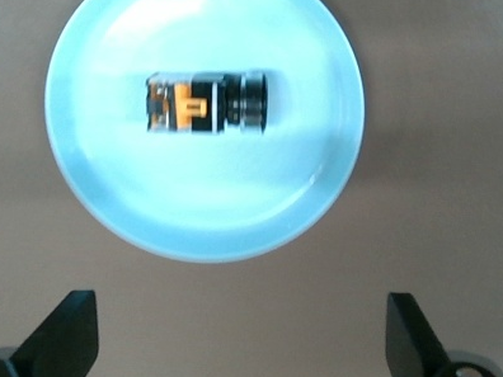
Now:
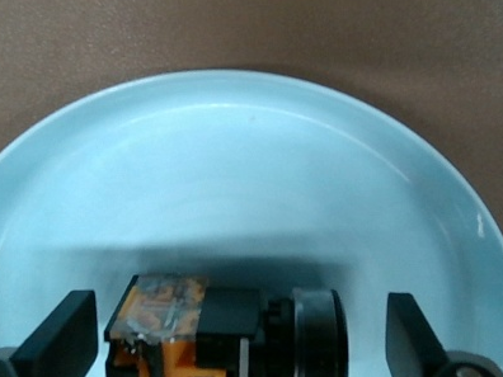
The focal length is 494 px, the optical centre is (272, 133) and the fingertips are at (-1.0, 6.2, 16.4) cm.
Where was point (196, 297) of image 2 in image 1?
[191, 72]
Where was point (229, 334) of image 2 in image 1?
[207, 82]
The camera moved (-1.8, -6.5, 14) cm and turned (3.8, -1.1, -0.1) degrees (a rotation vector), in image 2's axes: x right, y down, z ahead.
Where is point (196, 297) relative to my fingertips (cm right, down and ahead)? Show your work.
In image 1: (191, 72)
Lens distortion: small
Corrected for the turn = (191, 72) rotated by (-3.8, 1.1, 0.1) degrees = (201, 105)
Shift in y = 105 − 297 = -192 px
Pixels from centre = 105 − 133 = -28 px
Depth = (focal length × move down − pixels from centre × move ahead) / shift = (494 × (-6.5) − (-28) × 14) / (-192) = (-3211 − (-392)) / (-192) = -2819 / (-192) = 14.7 cm
Right of the camera = (x − centre x) × depth / focal length = (196 − 272) × 14.7 / 494 = -2.3 cm
Down from the camera = (y − centre y) × depth / focal length = (297 − 133) × 14.7 / 494 = 4.9 cm
Offset = (right, down, depth) − fingertips = (-2.3, 4.9, 14.7) − (-1.0, 6.2, 16.4) = (-1.3, -1.3, -1.7) cm
Would the fingertips close on that exact spot? maybe
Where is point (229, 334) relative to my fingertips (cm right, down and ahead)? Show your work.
In image 1: (207, 82)
Lens distortion: small
Corrected for the turn = (207, 82) rotated by (-3.8, 1.1, 0.1) degrees = (217, 115)
Shift in y = 115 − 334 = -219 px
Pixels from centre = 115 − 133 = -18 px
Depth = (focal length × move down − pixels from centre × move ahead) / shift = (494 × (-6.5) − (-18) × 14) / (-219) = (-3211 − (-252)) / (-219) = -2959 / (-219) = 13.5 cm
Right of the camera = (x − centre x) × depth / focal length = (229 − 272) × 13.5 / 494 = -1.2 cm
Down from the camera = (y − centre y) × depth / focal length = (334 − 133) × 13.5 / 494 = 5.5 cm
Offset = (right, down, depth) − fingertips = (-1.2, 5.5, 13.5) − (-1.0, 6.2, 16.4) = (-0.2, -0.7, -2.9) cm
Would the fingertips close on that exact spot? maybe
